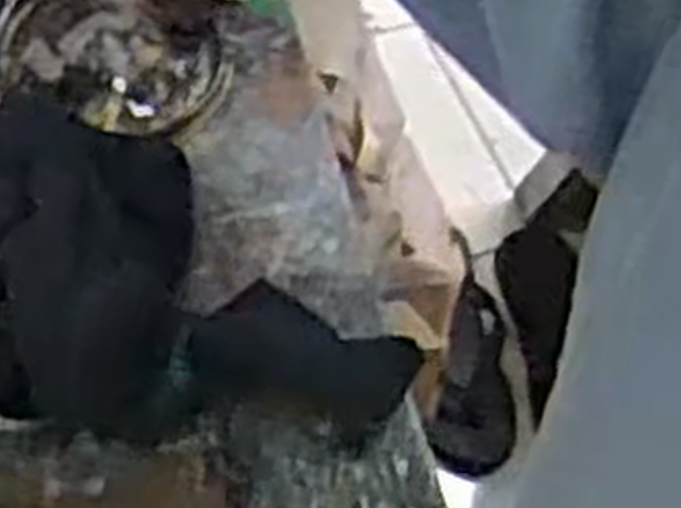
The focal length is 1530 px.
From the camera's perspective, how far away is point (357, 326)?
1.991 feet

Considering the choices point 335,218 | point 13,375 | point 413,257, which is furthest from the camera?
point 413,257

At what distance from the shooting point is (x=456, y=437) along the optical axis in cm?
152.9

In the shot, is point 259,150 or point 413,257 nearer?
point 259,150

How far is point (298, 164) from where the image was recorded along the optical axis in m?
0.649

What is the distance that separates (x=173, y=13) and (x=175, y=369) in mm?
177

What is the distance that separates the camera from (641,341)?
0.346m

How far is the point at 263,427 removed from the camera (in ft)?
1.923

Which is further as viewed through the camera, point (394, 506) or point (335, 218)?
point (335, 218)

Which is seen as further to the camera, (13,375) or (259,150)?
(259,150)

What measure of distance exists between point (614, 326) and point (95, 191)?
0.289m

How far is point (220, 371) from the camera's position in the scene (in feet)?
1.926

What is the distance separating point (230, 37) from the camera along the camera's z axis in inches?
26.52

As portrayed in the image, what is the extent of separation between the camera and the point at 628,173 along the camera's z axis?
0.347 m

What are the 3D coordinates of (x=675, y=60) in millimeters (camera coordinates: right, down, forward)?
(69, -40, 317)

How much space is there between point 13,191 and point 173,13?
13.9 centimetres

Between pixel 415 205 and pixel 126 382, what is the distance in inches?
10.04

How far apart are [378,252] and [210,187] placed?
0.108 m

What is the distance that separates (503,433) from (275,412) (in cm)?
97.1

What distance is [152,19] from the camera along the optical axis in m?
0.674

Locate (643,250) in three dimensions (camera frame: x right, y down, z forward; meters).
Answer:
(0.067, -0.001, 0.342)

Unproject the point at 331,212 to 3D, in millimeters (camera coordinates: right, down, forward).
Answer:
(-4, -18, 640)

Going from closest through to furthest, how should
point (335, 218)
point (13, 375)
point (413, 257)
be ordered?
point (13, 375), point (335, 218), point (413, 257)
